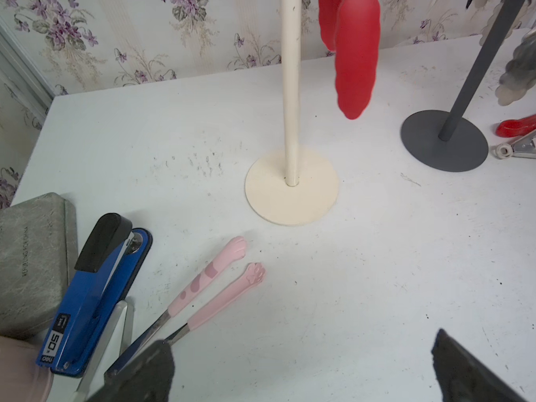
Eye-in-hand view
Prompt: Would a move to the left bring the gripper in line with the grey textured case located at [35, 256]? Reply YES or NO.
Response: YES.

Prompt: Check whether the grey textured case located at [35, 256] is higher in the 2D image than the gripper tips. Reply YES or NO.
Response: YES.

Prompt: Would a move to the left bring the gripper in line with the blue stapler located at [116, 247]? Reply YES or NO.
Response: YES.

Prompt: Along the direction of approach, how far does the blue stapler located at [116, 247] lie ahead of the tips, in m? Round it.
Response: Along the gripper's pointing direction, the blue stapler located at [116, 247] lies ahead of the fingertips by 0.18m.

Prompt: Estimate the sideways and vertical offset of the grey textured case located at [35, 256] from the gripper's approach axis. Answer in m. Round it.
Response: The sideways and vertical offset from the gripper's axis to the grey textured case located at [35, 256] is 0.30m to the left and 0.10m down.

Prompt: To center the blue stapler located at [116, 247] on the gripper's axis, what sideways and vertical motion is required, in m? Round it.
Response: In the gripper's own frame, pointing the fingers straight at the blue stapler located at [116, 247] calls for a shift of 0.21m to the left and 0.09m down.

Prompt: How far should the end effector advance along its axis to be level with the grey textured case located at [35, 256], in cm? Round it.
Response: The along-axis distance from the fingertips to the grey textured case located at [35, 256] works out to 18cm.

